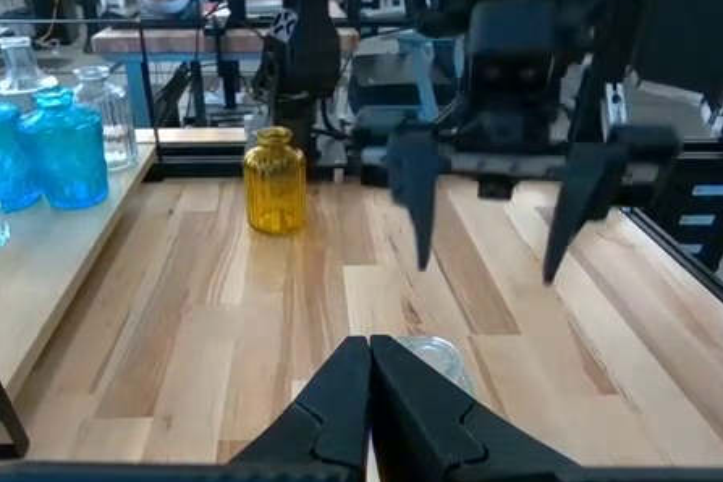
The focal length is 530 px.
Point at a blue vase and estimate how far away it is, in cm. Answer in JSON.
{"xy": [60, 128], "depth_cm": 44.0}
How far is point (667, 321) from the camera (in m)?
0.417
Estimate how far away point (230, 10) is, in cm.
156.5
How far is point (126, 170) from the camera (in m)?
0.553
